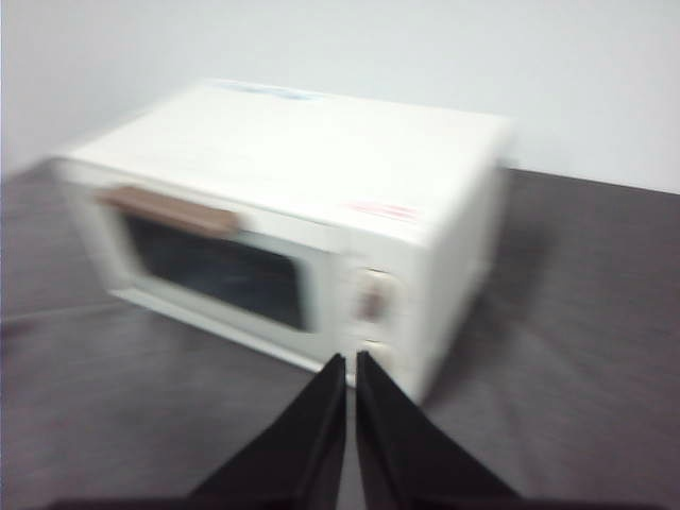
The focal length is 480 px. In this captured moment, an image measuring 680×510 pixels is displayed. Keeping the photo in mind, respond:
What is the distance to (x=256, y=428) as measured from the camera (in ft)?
1.390

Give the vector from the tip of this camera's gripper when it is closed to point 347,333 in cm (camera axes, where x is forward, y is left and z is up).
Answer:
(26.0, 0.1, -3.4)

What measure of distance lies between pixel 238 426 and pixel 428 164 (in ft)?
0.919

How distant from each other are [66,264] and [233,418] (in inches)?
13.94

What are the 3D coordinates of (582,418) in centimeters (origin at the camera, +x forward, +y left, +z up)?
(41.3, -20.1, -14.1)

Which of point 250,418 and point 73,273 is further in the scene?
point 73,273

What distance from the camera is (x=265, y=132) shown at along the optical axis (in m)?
0.431

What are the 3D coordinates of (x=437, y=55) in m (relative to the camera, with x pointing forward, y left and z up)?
(0.682, -0.126, 0.281)

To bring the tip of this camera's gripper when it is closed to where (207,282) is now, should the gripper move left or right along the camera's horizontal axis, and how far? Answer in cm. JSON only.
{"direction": "left", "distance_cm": 13.7}

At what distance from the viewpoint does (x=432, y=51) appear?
2.236 feet

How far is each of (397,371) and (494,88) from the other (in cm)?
47.7

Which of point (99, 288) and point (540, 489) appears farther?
point (99, 288)

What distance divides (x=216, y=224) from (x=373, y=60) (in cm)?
47.9

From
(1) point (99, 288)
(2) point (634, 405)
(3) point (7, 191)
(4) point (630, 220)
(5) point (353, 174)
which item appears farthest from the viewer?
(3) point (7, 191)

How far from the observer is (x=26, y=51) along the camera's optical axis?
0.993 metres

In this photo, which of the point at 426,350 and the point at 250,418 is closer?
the point at 426,350

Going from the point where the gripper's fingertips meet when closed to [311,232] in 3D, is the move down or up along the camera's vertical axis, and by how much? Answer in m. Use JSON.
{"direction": "up", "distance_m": 0.045}

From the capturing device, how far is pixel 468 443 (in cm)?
40.2

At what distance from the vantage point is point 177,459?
0.406m

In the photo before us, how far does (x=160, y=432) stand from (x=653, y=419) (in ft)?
1.398

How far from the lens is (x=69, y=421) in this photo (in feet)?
1.449

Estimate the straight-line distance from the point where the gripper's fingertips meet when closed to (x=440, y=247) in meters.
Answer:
0.214

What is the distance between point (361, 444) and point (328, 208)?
0.233m

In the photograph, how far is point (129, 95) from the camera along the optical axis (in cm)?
96.9

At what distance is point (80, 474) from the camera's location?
1.311ft

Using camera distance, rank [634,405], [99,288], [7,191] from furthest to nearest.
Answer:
1. [7,191]
2. [99,288]
3. [634,405]

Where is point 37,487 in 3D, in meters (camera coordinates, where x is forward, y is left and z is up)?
(0.392, 0.256, -0.192)
